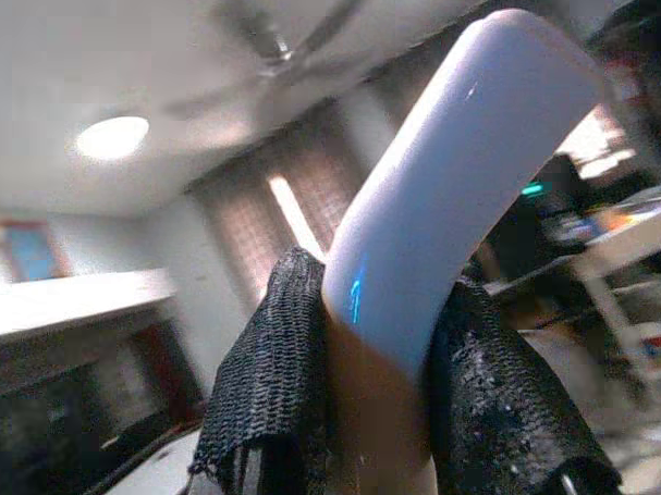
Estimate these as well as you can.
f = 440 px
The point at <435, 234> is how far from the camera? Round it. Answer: Its depth is about 7 centimetres.
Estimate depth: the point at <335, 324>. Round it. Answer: Close to 7 centimetres.
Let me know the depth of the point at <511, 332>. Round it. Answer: Maybe 7 centimetres.
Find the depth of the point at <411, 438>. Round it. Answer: I'd estimate 7 centimetres.
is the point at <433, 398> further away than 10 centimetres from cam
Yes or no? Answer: no
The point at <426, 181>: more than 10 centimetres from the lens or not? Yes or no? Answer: no
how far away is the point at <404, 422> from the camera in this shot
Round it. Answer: I'd say 7 centimetres.
